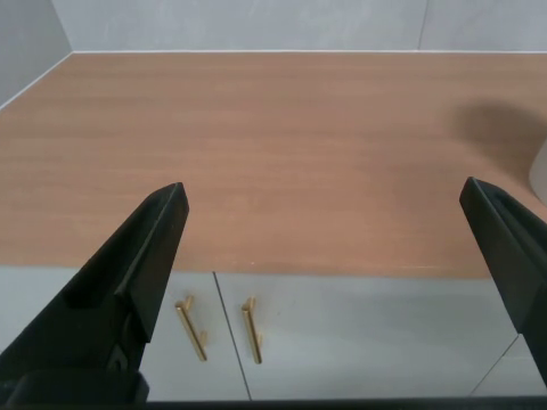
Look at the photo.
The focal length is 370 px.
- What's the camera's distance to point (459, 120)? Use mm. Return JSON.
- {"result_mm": 544}
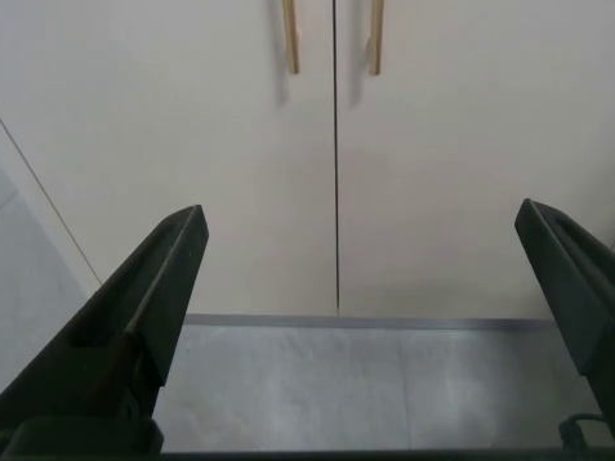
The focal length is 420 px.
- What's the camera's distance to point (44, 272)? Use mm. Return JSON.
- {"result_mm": 620}
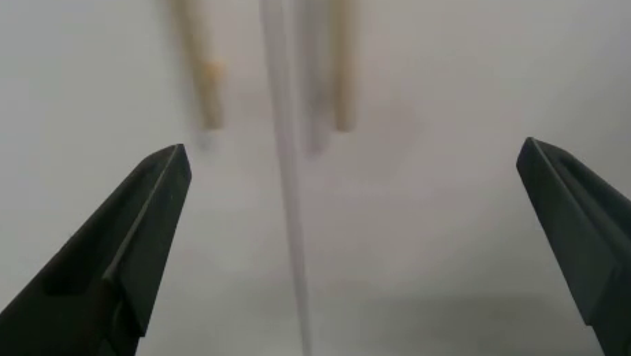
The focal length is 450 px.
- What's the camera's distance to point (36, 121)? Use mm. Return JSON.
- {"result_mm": 296}
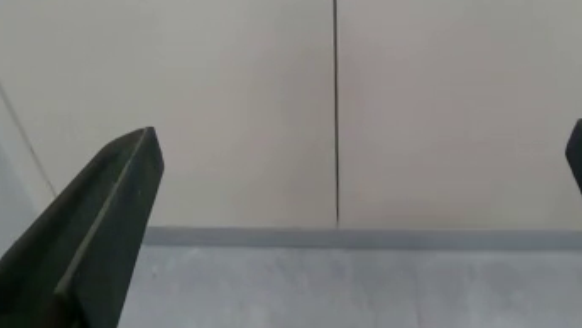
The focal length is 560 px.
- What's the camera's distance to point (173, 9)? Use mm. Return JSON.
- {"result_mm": 557}
